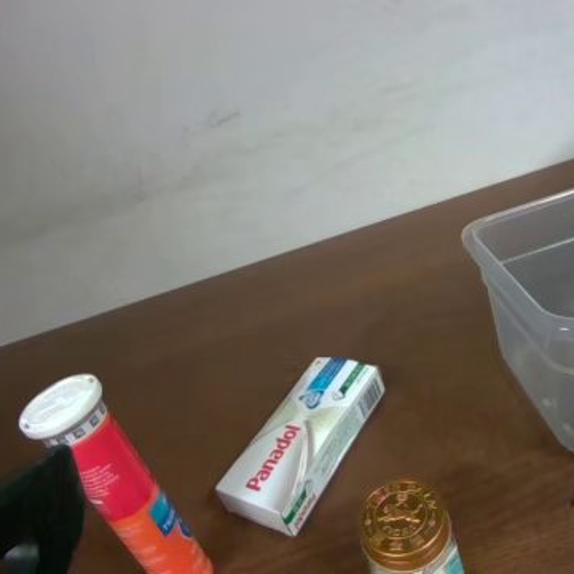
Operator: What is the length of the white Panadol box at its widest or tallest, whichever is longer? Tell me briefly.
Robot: Approximately 11.7 cm.
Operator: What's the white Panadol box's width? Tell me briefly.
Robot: Around 5.2 cm, I'd say.
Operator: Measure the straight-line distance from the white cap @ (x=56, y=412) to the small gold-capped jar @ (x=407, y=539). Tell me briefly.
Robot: About 14.7 cm.
